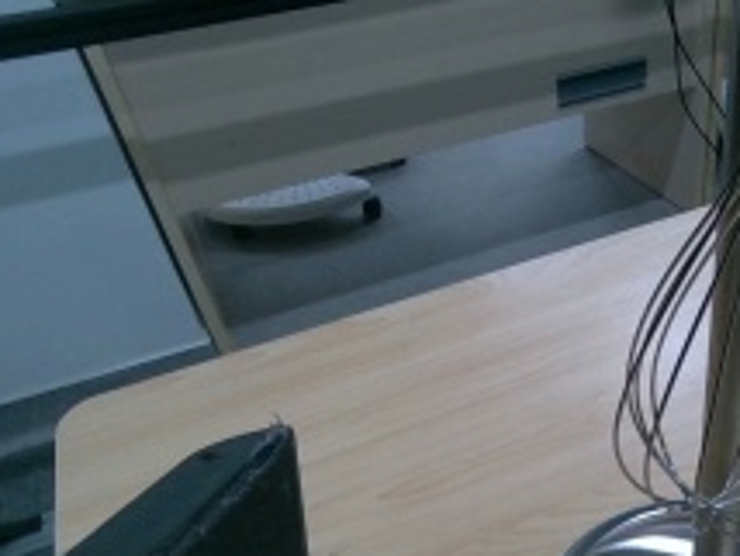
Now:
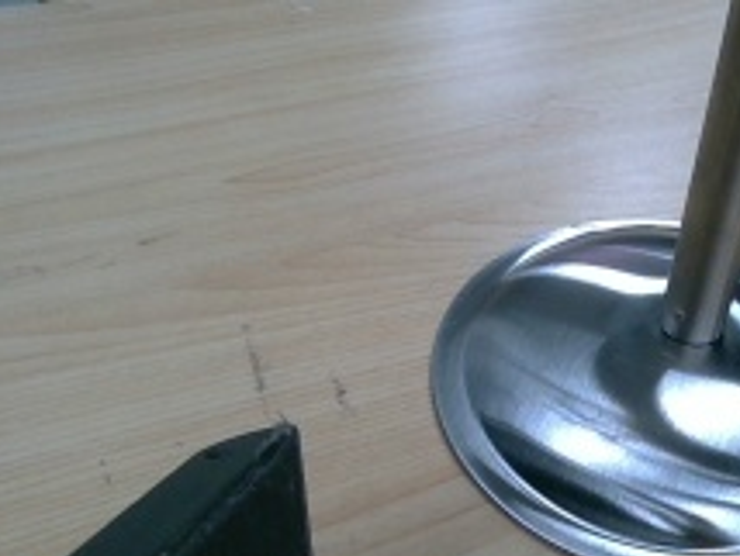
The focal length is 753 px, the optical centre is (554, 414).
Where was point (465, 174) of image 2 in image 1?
[543, 472]
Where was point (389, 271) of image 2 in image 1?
out of view
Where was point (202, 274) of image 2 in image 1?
out of view
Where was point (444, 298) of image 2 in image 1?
out of view
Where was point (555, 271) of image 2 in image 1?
[614, 554]
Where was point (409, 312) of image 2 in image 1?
out of view
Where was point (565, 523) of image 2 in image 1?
out of view
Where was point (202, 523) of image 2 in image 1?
on the gripper
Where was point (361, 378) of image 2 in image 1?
out of view
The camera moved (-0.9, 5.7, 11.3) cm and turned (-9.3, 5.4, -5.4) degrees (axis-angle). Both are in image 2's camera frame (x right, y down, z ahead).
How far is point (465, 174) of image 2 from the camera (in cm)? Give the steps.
In image 1: (543, 472)
Lens distortion: small
Without the rotation = (543, 472) rotated by (9.3, -5.4, 5.4) degrees = (472, 345)
Shift in y = 345 − 174 = 171 px
Pixels from centre = 345 − 414 = -69 px
Depth = (focal length × move down − pixels from centre × move ahead) ÷ shift = (753 × 5.7 − (-69) × 11.3) ÷ 171 = (4292.1 − (-779.7)) ÷ 171 = 5071.8 ÷ 171 = 29.7 cm
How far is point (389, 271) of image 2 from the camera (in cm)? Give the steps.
In image 1: out of view, so can't triangulate
Depth by eye ≈ 25.3 cm
